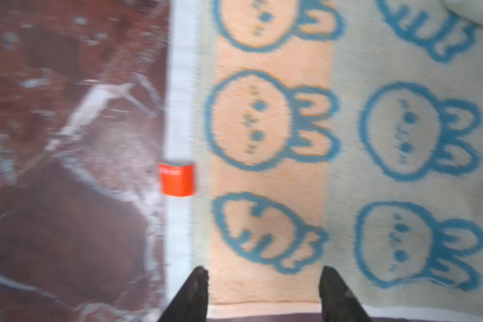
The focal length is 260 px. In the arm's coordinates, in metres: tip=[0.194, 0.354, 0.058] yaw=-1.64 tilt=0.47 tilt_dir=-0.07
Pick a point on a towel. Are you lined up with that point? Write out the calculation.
Towel: at (411, 151)
Where the gripper would land: (258, 231)
Gap right in the image: about 0.082 m
Gap up in the image: about 0.041 m
Image right, in the arm's axes = (cos(yaw), sin(yaw)) = (cos(-1.64), sin(-1.64)) = (-0.069, -0.998)
Image up, in the arm's axes = (-sin(yaw), cos(yaw)) = (0.998, -0.069)
Move = gap right * image right + gap up * image up = 0.082 * (-0.069, -0.998) + 0.041 * (0.998, -0.069) = (0.035, -0.085) m
Target = tip + move = (0.194, 0.354) + (0.035, -0.085) = (0.229, 0.269) m
Length of the move = sqrt(0.035^2 + (-0.085)^2) = 0.092 m
Lined up (within 0.02 m)? 0.092 >= 0.02, so no
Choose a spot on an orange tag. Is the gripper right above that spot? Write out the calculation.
Orange tag: at (176, 175)
Where the gripper would land: (258, 231)
Gap right in the image: about -0.043 m
Gap up in the image: about 0.030 m
Image right, in the arm's axes = (cos(yaw), sin(yaw)) = (cos(-1.64), sin(-1.64)) = (-0.069, -0.998)
Image up, in the arm's axes = (-sin(yaw), cos(yaw)) = (0.998, -0.069)
Move = gap right * image right + gap up * image up = -0.043 * (-0.069, -0.998) + 0.030 * (0.998, -0.069) = (0.033, 0.041) m
Target = tip + move = (0.194, 0.354) + (0.033, 0.041) = (0.227, 0.395) m
Length of the move = sqrt(0.033^2 + 0.041^2) = 0.053 m
Lined up (within 0.02 m)? 0.053 >= 0.02, so no
